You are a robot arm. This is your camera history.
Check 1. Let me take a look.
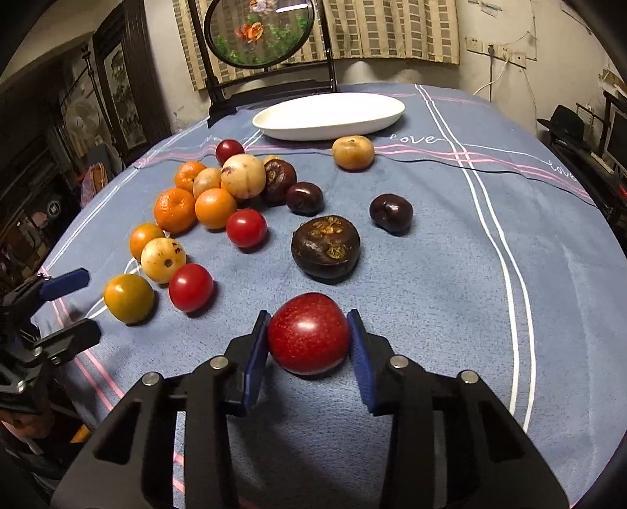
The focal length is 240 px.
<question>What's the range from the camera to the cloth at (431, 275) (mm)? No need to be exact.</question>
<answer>137 millimetres</answer>
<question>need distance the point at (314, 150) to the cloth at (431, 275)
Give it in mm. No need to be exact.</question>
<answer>223 millimetres</answer>
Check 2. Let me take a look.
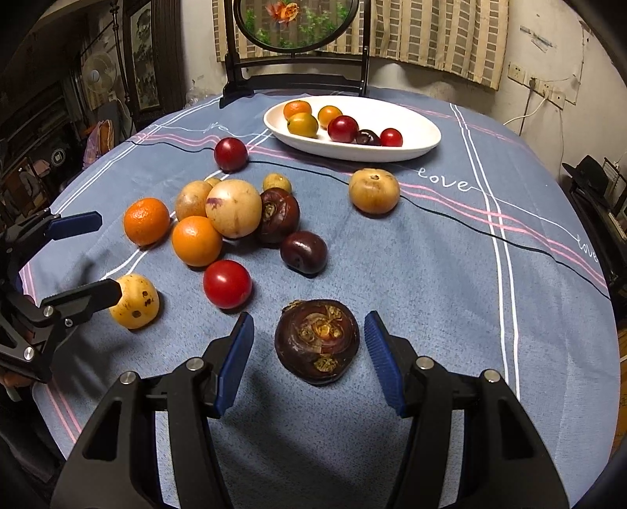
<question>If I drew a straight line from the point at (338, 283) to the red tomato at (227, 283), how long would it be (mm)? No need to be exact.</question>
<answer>72 millimetres</answer>
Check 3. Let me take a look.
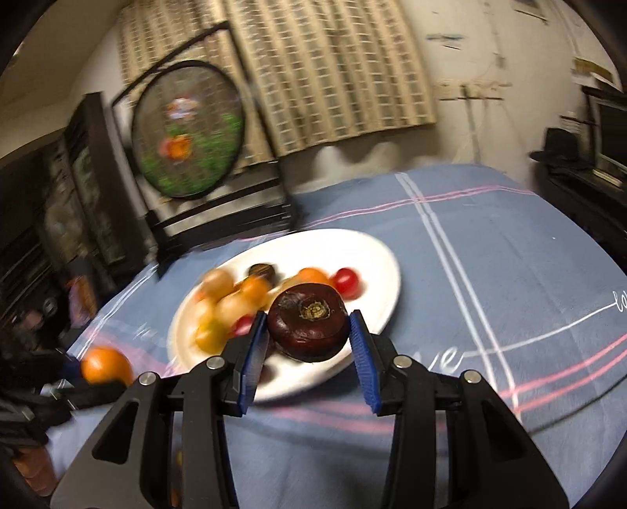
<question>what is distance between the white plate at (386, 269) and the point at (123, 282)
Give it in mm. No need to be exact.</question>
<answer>1907 millimetres</answer>
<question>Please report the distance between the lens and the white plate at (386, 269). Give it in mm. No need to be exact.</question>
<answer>226 millimetres</answer>
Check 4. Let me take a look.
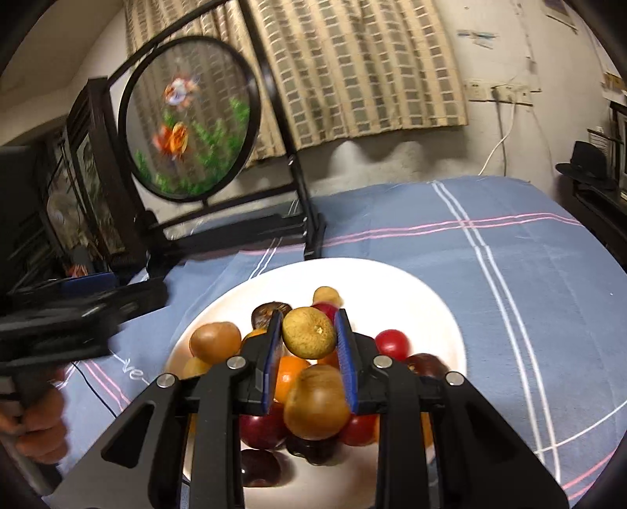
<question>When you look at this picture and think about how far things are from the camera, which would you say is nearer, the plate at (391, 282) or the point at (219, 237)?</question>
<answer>The plate at (391, 282)</answer>
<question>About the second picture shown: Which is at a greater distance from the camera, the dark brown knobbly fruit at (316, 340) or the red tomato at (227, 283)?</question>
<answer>The red tomato</answer>
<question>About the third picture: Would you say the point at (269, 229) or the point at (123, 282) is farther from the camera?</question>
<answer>The point at (123, 282)</answer>
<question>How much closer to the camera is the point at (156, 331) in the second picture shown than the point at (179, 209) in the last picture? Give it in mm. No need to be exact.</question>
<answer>1113 millimetres</answer>
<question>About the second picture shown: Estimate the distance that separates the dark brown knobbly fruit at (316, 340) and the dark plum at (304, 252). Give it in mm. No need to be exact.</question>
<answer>61 millimetres</answer>
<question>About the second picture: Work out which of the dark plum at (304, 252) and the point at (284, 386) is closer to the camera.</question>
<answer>The point at (284, 386)</answer>
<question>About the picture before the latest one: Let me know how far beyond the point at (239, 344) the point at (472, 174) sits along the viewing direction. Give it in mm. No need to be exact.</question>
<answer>294 millimetres</answer>
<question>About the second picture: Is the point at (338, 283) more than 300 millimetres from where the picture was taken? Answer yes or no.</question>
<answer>No</answer>
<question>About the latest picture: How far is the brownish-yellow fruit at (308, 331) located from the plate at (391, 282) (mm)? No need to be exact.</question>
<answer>138 millimetres</answer>
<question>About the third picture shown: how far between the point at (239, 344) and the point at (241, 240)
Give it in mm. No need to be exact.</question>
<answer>423 millimetres</answer>
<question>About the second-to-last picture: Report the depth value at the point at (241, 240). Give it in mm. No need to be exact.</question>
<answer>491 millimetres</answer>
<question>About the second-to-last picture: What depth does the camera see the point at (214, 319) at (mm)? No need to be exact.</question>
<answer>220 millimetres</answer>
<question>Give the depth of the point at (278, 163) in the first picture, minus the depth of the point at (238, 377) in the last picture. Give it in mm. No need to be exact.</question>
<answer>143 millimetres</answer>
